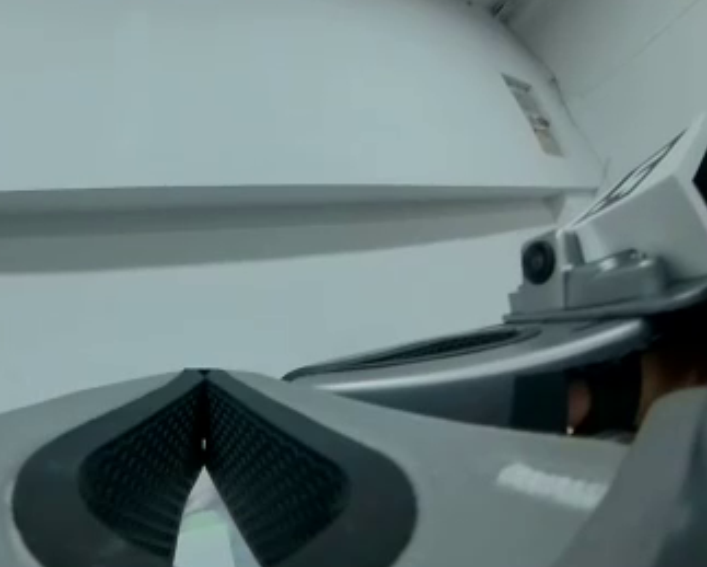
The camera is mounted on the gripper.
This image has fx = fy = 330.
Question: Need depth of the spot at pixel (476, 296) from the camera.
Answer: Roughly 1.39 metres from the viewpoint.

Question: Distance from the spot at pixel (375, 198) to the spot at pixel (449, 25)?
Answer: Just about 1.51 metres.

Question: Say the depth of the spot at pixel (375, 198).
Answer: Close to 1.11 metres.

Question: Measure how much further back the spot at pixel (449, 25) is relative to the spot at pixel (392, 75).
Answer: I'd say 0.53 metres.

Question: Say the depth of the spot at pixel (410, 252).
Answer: 1.23 metres, roughly.

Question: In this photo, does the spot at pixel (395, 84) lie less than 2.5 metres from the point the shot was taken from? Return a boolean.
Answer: True

